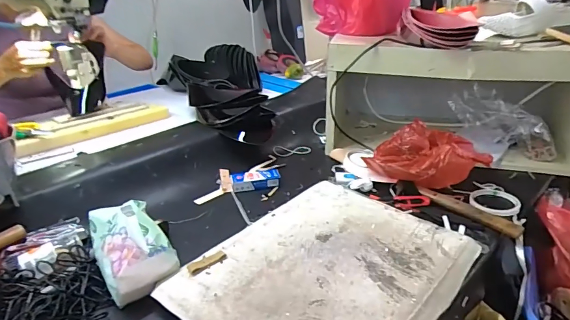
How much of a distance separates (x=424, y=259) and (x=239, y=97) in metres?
0.584

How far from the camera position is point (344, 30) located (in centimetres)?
97.4

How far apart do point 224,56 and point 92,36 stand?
43.2 cm

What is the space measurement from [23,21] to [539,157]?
120.9 cm

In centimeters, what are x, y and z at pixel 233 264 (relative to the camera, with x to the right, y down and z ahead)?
(-7.8, 15.7, 57.4)

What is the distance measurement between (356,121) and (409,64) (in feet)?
1.059

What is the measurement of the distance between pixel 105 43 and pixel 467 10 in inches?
58.29

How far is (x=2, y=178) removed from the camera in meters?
0.613

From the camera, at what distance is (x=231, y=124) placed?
90.6cm

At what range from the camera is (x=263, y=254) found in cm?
59.7

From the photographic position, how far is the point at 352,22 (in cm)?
95.6

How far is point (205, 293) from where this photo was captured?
526 millimetres

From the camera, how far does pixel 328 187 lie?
0.783 meters

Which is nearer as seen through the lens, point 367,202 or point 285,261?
point 285,261

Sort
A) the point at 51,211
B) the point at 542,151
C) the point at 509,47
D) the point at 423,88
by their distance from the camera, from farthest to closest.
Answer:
the point at 423,88
the point at 542,151
the point at 509,47
the point at 51,211

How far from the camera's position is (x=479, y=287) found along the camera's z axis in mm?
617

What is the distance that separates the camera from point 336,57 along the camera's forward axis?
857 millimetres

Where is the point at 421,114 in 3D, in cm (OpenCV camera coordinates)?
(39.0, -13.1, 109.2)

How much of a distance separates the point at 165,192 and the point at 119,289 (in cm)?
30.2

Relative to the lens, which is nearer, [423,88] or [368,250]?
[368,250]

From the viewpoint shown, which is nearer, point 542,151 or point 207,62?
point 542,151

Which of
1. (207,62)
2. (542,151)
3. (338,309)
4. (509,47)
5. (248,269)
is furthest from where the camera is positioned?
(207,62)

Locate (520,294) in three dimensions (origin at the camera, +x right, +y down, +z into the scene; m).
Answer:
(0.405, 0.231, 0.657)
